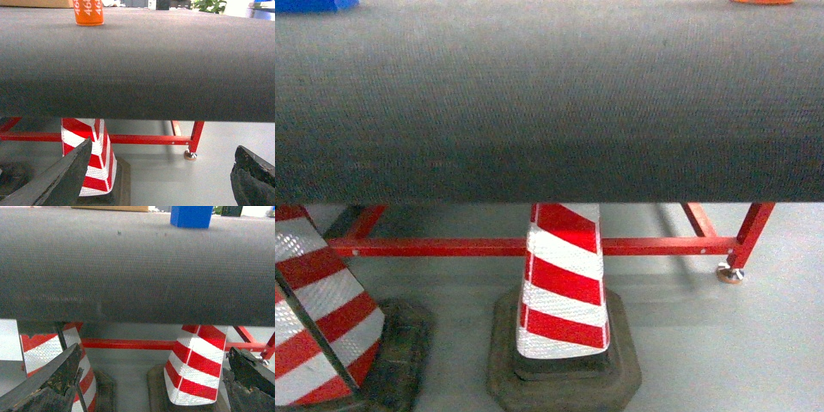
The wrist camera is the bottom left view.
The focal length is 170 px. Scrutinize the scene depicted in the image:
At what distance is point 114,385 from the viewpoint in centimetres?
84.6

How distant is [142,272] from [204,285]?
0.052 meters

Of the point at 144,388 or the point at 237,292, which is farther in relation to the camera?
the point at 144,388

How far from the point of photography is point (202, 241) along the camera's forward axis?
16.7 centimetres

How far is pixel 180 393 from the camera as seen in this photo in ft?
2.264

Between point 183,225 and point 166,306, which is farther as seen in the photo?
point 183,225

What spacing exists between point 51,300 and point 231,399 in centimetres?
14.8

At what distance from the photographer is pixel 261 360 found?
1079mm

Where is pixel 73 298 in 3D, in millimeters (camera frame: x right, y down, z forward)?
(-57, -12, 146)

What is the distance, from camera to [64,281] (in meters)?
0.142

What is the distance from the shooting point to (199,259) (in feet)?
0.483

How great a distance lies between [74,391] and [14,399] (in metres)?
0.033

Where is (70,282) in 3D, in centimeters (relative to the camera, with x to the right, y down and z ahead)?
(-5.8, -2.5, 14.2)

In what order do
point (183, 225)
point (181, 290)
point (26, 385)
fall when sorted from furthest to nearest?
point (183, 225) > point (181, 290) > point (26, 385)

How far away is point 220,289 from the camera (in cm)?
14.4

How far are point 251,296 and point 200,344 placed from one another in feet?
1.592

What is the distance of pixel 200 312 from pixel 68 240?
136 mm

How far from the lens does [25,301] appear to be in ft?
0.476

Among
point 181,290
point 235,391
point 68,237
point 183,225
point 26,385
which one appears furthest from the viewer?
point 183,225

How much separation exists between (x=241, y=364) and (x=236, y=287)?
68 mm

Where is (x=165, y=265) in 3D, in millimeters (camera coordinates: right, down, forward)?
(19, -39, 143)

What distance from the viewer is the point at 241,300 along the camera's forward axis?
14.5 centimetres
